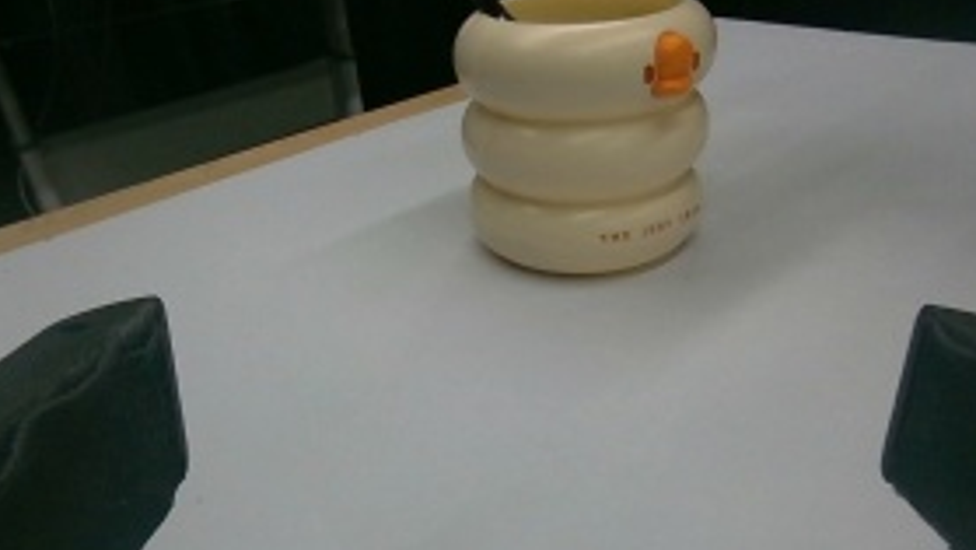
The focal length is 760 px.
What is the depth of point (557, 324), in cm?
29.2
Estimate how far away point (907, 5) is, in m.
0.70
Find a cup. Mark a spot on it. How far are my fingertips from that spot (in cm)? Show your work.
Where the fingertips would meet: at (548, 407), depth ~ 11.2 cm
Cup: at (578, 75), depth ~ 26.9 cm
Ahead = object depth - fingertip depth = 26.9 - 11.2 = 15.7 cm
Right of the fingertips ~ 2.6 cm
Down from the fingertips ~ -10.9 cm
Total distance = sqrt(ahead**2 + right**2 + down**2) = sqrt(15.7**2 + 2.6**2 + (-10.9)**2) = 19.3 cm
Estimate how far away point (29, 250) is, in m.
0.40
